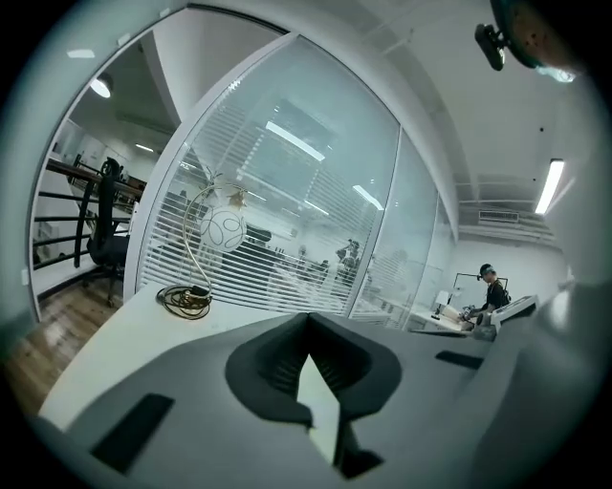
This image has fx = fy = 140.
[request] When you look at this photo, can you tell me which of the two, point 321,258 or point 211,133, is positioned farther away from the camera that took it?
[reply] Point 321,258
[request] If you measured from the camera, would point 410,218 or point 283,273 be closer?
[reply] Point 283,273
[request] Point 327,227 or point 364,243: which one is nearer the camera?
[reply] Point 327,227
